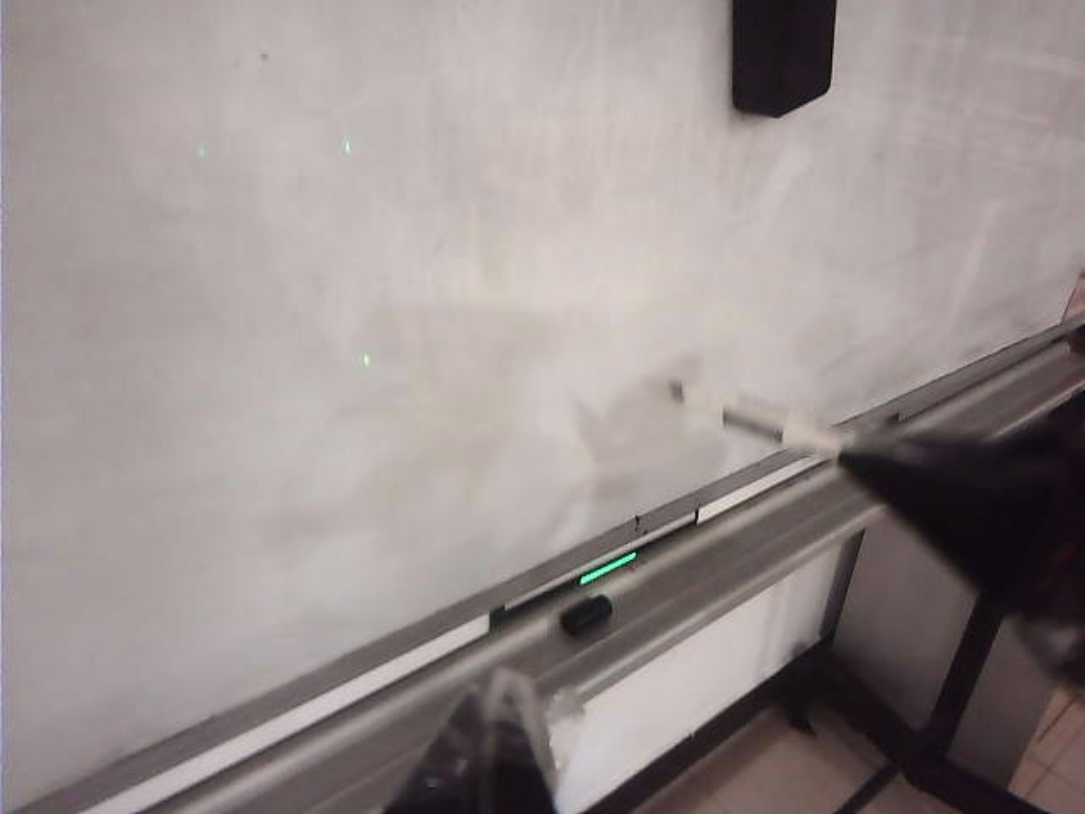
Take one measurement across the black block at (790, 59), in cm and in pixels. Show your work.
Physical size ≈ 5.6 cm
Opposite edges: (731, 59), (833, 59)
Size in the image = 833 - 731 = 102 px
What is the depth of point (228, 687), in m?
0.37
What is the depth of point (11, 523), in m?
0.27
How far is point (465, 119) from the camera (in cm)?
31.6
